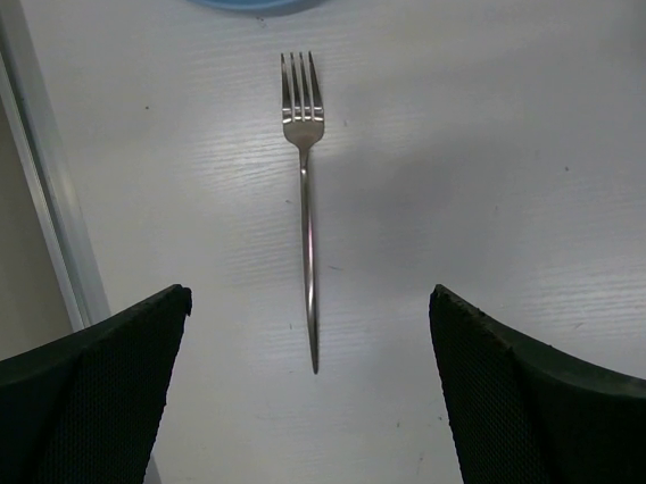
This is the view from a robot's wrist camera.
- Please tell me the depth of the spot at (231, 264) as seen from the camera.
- About 0.320 metres.
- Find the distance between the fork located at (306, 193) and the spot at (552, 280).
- About 0.179 metres.
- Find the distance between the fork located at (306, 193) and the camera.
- About 0.302 metres.
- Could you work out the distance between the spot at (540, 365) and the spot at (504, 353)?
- About 0.008 metres.
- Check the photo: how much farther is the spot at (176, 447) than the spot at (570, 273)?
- About 0.057 metres.
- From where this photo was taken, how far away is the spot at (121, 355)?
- About 0.104 metres.
